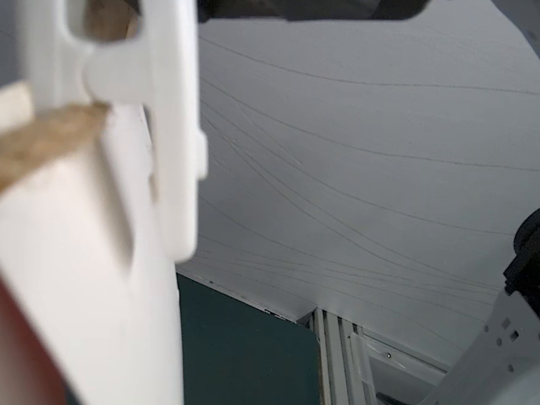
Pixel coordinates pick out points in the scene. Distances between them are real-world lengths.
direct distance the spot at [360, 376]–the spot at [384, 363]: 65 mm
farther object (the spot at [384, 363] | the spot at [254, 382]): the spot at [384, 363]
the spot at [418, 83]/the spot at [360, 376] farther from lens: the spot at [360, 376]
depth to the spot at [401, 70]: 558 mm
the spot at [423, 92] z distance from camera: 570 mm
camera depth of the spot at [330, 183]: 635 mm
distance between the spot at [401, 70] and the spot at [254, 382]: 424 mm
